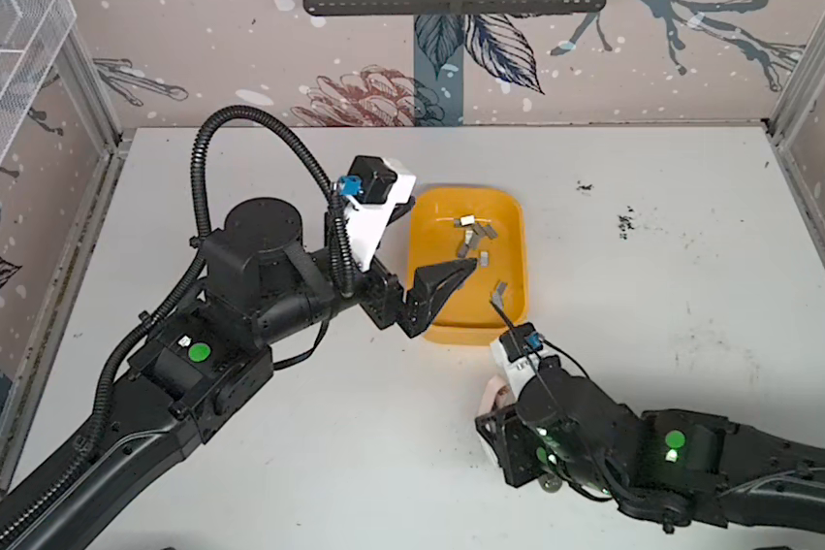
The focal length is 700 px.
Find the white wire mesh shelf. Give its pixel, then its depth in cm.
(10, 31), 92.9 cm
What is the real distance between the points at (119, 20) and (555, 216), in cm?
75.4
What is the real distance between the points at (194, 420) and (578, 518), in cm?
53.7
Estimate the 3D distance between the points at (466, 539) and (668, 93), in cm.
80.6
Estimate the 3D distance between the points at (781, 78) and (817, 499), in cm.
88.6
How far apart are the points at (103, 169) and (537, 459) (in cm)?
93.7
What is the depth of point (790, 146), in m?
1.261
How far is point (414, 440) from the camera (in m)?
0.891
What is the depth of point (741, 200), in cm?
114.2
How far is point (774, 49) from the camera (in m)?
1.156
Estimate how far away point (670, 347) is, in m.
0.970
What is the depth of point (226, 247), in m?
0.499
